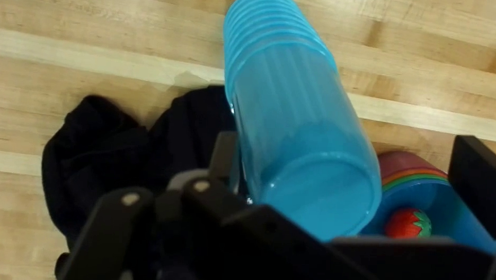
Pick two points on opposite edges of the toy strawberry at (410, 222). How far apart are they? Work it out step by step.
Physical size ≈ 4.8 cm
Opposite edges: (385, 224), (430, 221)
Apparent size = sqrt((430 - 385)^2 + (224 - 221)^2) = 45 px
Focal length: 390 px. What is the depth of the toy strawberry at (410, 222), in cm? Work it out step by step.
Distance = focal length * physical size / apparent size = 390 * 4.8 / 45 = 41.6 cm
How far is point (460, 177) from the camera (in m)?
0.152
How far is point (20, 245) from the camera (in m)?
0.450
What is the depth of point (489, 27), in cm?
38.4
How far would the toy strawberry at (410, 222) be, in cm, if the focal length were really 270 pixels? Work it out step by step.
Distance = focal length * physical size / apparent size = 270 * 4.8 / 45 = 28.8 cm
